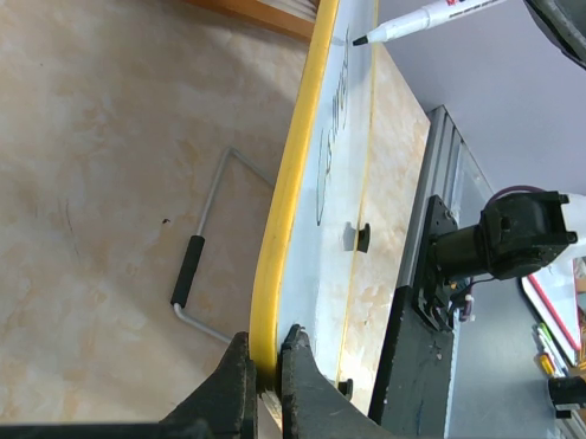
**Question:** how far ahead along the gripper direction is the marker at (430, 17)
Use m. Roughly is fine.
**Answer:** 0.15m or so.

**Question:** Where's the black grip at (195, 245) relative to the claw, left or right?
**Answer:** It's left for the black grip at (195, 245).

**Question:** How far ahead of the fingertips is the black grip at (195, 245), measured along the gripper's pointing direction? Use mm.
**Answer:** It's 145mm.

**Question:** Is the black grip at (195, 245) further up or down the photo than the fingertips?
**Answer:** In the photo, the black grip at (195, 245) appears further up.

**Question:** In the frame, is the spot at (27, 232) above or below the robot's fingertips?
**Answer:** The spot at (27, 232) appears above the robot's fingertips in the frame.

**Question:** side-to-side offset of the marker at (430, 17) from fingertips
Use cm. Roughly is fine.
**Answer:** Approximately 7cm to the right.

